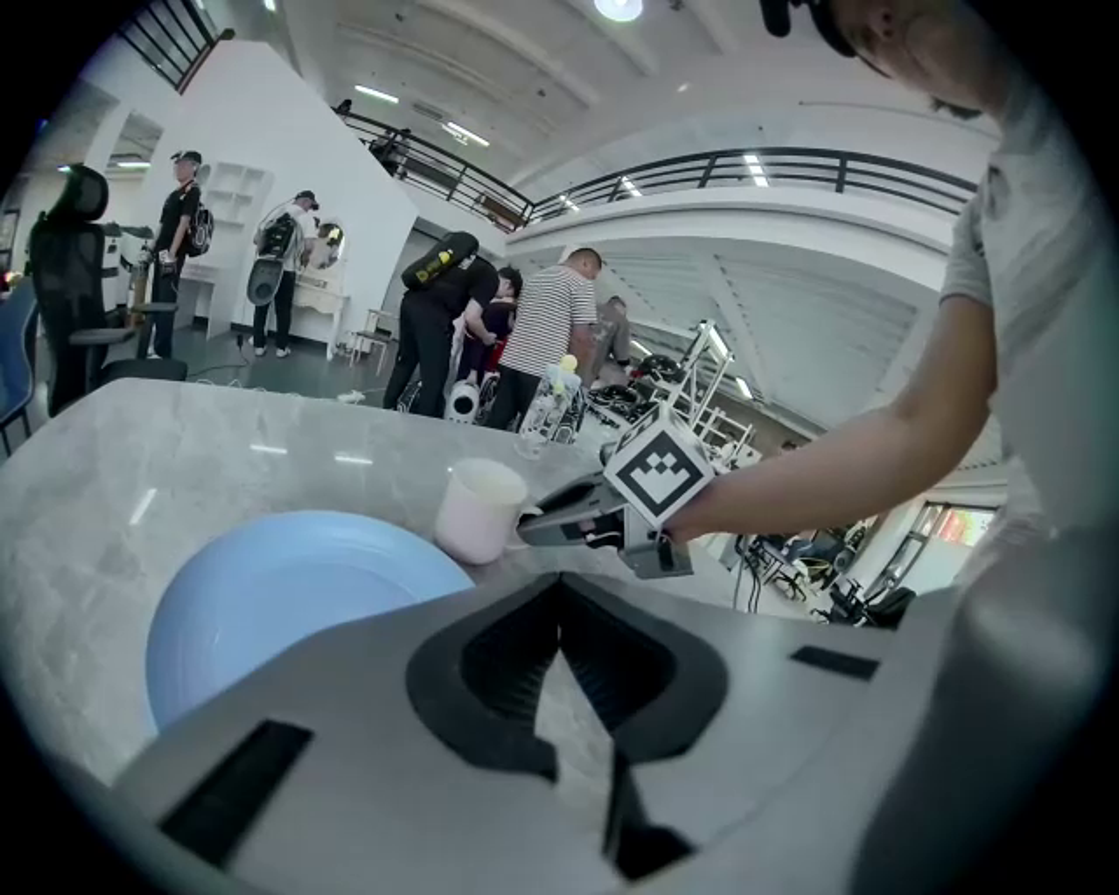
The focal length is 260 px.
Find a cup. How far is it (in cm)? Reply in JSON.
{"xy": [486, 495], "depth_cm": 24.3}
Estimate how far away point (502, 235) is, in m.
4.144
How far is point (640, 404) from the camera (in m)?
2.190
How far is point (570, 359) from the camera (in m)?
0.537
